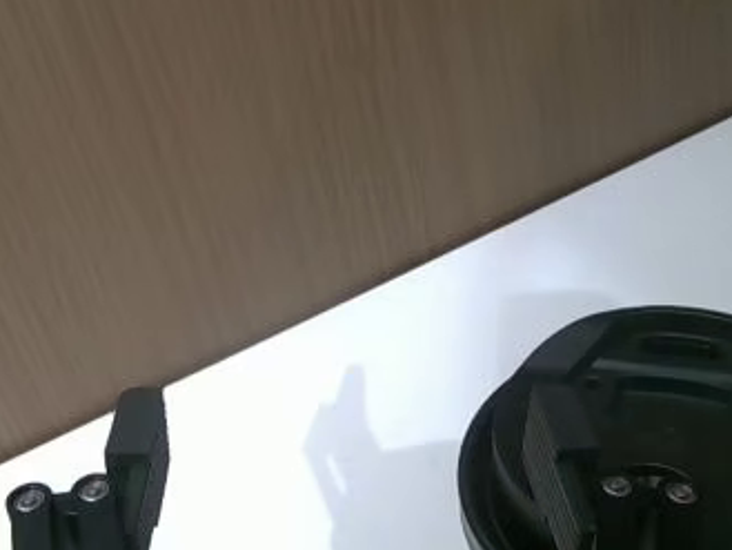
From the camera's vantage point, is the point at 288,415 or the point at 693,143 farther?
the point at 693,143

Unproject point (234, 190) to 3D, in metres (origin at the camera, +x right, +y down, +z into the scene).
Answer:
(-0.060, -0.038, 0.394)

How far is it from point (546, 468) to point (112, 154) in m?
0.251

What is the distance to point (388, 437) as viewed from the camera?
1.164ft

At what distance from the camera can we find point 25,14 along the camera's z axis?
12.59 inches

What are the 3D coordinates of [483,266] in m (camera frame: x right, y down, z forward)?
(0.058, -0.005, 0.445)

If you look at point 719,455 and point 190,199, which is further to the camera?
point 190,199

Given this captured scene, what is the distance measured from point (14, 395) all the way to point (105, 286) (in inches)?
2.48

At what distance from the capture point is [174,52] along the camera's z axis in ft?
1.162

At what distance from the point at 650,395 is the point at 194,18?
0.244 metres

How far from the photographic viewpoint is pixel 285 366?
1.337ft

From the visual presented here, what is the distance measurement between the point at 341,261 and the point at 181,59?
0.435 feet

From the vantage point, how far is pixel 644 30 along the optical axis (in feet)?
1.547

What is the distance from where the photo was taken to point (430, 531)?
1.023 feet

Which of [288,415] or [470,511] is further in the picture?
[288,415]

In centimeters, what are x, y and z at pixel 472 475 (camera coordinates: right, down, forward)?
(2.3, 4.3, 19.1)

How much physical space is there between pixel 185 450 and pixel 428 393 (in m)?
0.106

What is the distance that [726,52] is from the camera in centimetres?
50.9

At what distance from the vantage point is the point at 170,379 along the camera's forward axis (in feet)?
1.371

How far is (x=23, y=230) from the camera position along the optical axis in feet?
1.159

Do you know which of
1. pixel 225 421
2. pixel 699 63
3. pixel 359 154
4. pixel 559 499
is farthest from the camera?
pixel 699 63

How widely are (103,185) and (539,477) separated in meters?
0.251

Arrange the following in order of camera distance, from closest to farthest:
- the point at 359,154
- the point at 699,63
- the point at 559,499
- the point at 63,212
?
the point at 559,499 → the point at 63,212 → the point at 359,154 → the point at 699,63
